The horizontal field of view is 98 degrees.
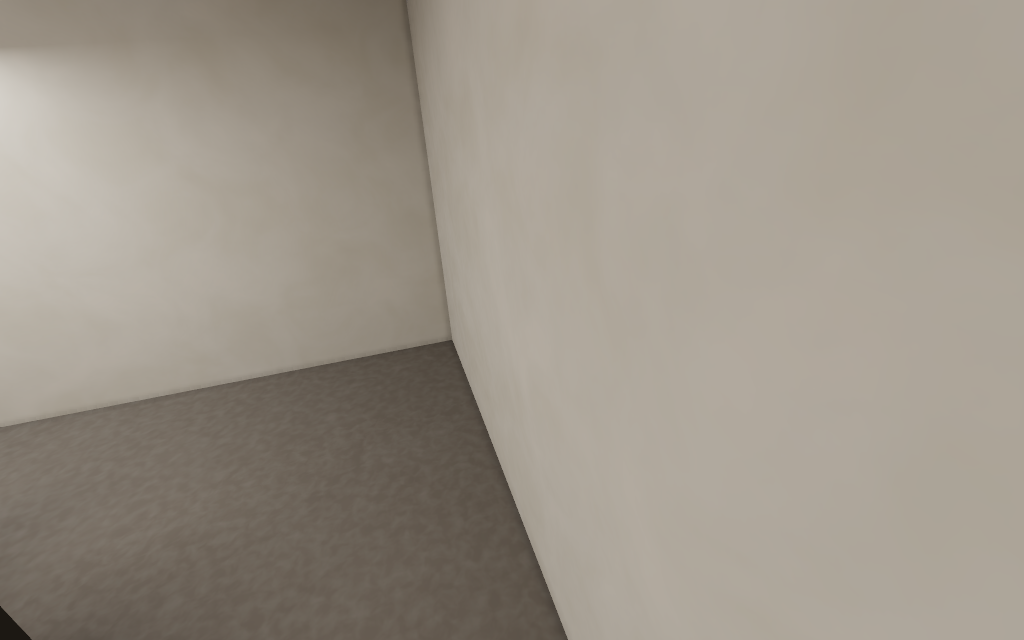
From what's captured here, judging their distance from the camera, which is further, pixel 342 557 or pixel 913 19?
pixel 342 557

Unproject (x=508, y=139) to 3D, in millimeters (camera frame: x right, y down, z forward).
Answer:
(-7, -384, 955)

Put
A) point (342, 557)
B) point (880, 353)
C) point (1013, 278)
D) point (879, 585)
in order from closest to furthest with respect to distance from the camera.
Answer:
1. point (1013, 278)
2. point (880, 353)
3. point (879, 585)
4. point (342, 557)

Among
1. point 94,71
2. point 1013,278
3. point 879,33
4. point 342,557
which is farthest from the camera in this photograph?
point 94,71

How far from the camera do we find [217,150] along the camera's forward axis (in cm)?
210.6

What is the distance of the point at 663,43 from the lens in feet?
1.40

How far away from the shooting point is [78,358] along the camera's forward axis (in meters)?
2.30

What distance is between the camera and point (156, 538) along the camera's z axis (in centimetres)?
166.1

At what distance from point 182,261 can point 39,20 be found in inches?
40.56

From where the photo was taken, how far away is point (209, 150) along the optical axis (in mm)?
2097

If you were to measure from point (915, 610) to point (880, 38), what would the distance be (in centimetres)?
35.5

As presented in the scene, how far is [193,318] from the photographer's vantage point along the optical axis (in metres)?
2.38

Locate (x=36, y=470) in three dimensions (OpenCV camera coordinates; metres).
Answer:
(-2.145, 0.679, 2.025)

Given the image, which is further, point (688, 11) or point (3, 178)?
point (3, 178)

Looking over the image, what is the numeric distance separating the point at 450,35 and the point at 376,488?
1.64 metres

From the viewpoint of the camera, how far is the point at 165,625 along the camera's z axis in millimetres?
1375

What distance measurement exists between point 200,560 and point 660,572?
1.67m

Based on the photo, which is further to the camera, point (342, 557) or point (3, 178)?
point (3, 178)

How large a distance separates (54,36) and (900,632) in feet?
9.51

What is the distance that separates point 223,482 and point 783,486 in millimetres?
2160

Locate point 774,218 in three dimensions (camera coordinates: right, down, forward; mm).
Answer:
(200, -77, 343)

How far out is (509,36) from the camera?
2.735 ft

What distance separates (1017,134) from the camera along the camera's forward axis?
0.21 m
